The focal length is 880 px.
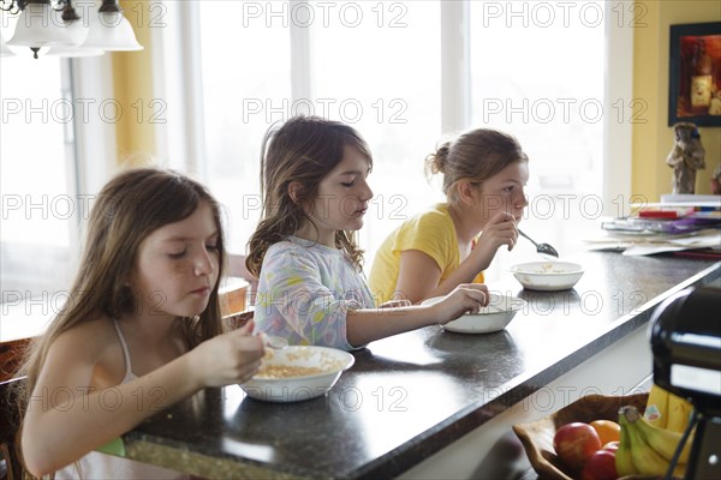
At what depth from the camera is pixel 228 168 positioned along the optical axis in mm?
5156

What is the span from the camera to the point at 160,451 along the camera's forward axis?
112cm

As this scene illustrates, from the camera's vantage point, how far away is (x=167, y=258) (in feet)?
4.74

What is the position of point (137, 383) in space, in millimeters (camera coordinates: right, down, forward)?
(-312, 201, 1232)

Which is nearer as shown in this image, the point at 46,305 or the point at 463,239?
the point at 463,239

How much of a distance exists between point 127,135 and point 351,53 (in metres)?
1.53

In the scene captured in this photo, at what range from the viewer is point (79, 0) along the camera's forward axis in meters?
4.84

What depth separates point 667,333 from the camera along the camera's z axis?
0.90m

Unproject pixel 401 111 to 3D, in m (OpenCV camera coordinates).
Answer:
(0.21, -0.66, 4.51)

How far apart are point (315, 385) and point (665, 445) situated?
49 cm

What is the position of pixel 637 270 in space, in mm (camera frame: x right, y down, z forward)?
(747, 83, 2371)

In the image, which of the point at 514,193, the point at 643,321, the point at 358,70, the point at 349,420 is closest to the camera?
the point at 349,420

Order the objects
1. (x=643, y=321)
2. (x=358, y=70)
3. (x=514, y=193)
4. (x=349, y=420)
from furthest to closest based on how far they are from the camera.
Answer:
(x=358, y=70) > (x=514, y=193) > (x=643, y=321) > (x=349, y=420)

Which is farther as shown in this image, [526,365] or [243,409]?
[526,365]

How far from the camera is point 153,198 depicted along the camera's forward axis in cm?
147

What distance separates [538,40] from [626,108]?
64 centimetres

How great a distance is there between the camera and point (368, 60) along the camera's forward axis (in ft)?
15.1

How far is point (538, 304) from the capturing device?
1977 millimetres

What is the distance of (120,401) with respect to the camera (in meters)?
1.19

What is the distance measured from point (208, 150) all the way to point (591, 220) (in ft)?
7.58

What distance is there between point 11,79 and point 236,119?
4.04 feet

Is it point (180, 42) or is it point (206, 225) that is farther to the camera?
point (180, 42)

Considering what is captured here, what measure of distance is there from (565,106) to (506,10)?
552mm
